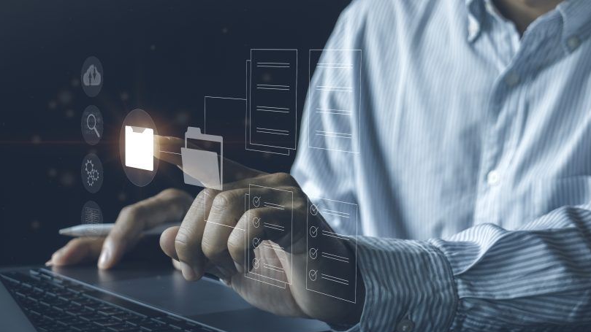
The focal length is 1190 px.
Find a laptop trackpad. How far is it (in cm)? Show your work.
Position in the image: (162, 289)
Opposite edges: (55, 269), (249, 305)
Span in pixels = sqrt((249 - 55)^2 + (305 - 269)^2) = 197 px
Actual span ≈ 14.5 cm
Depth = focal length * actual span / span in pixels = 1190 * 14.5 / 197 = 87.6 cm
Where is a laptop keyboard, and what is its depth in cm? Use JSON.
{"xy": [99, 318], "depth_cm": 80.4}
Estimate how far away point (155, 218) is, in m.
0.812
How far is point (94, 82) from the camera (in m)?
0.861
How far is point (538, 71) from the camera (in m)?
1.091
